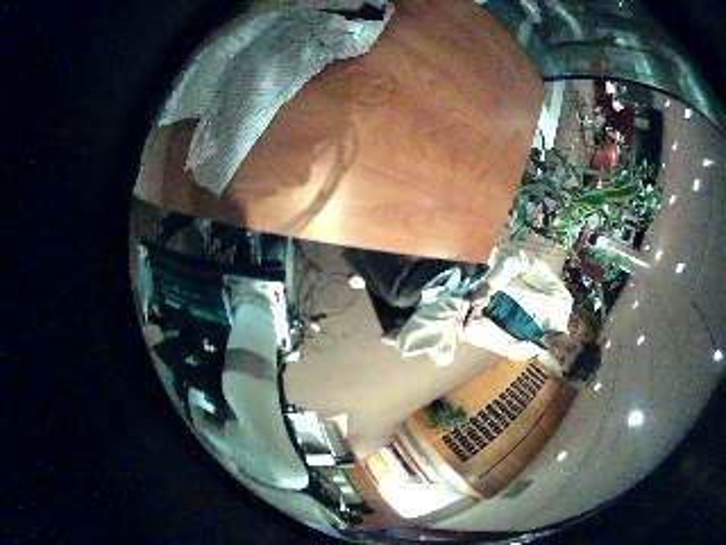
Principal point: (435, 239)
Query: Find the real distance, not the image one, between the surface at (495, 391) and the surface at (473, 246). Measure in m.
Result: Best guess: 4.946 m.
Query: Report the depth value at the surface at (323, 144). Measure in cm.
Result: Maybe 17.4 cm.
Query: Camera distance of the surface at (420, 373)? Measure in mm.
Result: Maybe 2115 mm.
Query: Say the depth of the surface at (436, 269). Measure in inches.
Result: Looks like 25.6 in.
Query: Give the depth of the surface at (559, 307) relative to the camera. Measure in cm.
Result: Close to 62.4 cm.
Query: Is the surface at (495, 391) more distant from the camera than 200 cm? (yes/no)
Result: yes
